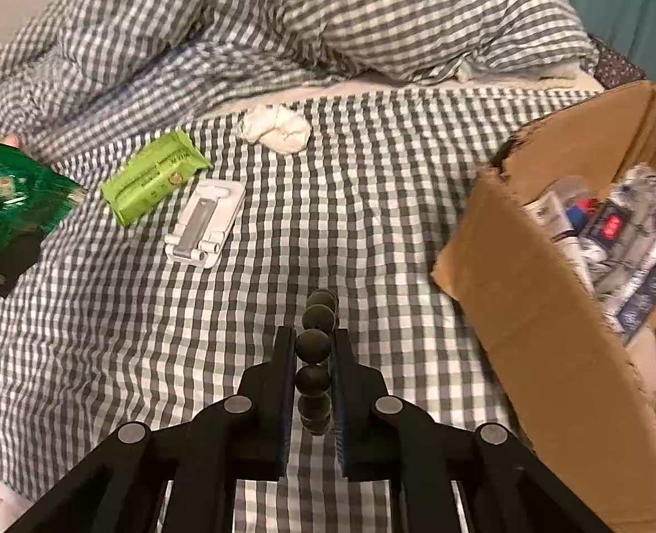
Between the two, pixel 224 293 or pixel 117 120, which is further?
pixel 117 120

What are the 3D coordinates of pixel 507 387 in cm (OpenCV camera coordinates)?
(12.5, 8.5, 20.5)

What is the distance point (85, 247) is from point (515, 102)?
0.586 metres

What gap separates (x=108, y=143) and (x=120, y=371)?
0.380 meters

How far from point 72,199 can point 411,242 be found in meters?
0.273

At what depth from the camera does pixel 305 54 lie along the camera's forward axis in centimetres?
43.7

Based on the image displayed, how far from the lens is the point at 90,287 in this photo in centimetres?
34.3

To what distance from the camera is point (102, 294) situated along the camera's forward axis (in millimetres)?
337

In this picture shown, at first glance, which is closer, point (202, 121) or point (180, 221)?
point (180, 221)

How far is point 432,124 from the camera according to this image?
0.371 meters

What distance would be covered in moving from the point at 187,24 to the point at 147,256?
30.2cm

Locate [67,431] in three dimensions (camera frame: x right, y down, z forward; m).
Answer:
(-0.271, 0.181, 0.256)

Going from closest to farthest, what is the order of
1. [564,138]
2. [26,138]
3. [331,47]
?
[564,138]
[331,47]
[26,138]

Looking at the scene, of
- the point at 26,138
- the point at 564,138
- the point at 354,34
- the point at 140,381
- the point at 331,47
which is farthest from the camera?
the point at 26,138

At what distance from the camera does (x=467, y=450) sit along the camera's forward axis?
0.214 ft

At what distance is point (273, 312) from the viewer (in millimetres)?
305

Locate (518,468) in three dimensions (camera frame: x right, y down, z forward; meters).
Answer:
(0.038, 0.041, 0.052)

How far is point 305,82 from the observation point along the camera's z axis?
1.502 feet

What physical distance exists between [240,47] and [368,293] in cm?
38.5

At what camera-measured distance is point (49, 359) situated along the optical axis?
0.306m

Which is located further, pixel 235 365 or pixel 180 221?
pixel 180 221

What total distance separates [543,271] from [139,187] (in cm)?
41.3

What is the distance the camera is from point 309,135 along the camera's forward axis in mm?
371
